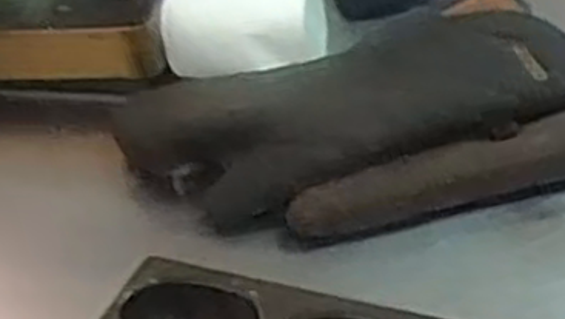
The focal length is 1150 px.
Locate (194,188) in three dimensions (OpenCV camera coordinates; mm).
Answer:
(-58, 19, 771)

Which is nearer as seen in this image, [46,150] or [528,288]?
[528,288]

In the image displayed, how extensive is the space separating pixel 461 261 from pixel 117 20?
298 mm

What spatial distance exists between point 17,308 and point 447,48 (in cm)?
33.9

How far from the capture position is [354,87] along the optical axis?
778mm

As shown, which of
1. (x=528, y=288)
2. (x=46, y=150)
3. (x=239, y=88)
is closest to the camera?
(x=528, y=288)

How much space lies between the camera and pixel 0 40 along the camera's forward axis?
82.4 cm

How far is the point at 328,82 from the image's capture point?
0.779 meters

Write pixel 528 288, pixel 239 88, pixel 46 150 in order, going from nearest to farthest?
pixel 528 288, pixel 239 88, pixel 46 150

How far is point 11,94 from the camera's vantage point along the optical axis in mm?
851

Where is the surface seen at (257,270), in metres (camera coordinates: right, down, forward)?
(-0.016, 0.072, 0.755)

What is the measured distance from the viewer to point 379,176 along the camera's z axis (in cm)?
75.8

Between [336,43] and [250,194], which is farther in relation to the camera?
[336,43]

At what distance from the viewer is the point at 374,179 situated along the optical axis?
75.7cm

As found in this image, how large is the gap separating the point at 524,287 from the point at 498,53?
176 millimetres

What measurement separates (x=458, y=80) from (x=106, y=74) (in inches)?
9.99

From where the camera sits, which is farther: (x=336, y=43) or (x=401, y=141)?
(x=336, y=43)

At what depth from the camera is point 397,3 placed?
902 mm

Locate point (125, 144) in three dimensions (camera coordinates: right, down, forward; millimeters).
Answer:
(-107, -11, 800)

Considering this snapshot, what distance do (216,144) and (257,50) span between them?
106 millimetres

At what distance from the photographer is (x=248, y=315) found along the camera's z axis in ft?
2.138

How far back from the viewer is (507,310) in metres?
0.698

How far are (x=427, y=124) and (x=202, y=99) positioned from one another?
0.158m
